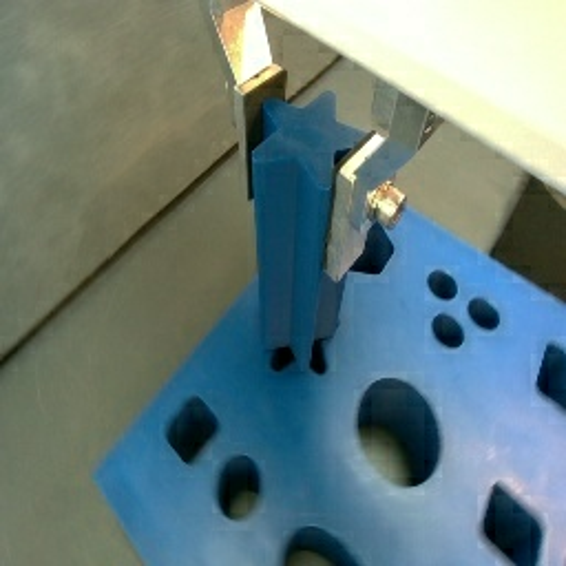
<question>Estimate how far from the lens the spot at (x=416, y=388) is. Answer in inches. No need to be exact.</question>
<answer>around 7 in</answer>
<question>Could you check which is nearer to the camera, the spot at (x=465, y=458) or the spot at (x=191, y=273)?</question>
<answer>the spot at (x=465, y=458)</answer>
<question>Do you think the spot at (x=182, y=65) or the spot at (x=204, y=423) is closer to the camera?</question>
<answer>the spot at (x=204, y=423)</answer>
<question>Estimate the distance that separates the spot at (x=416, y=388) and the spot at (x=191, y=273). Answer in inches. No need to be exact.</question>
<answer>around 7 in</answer>
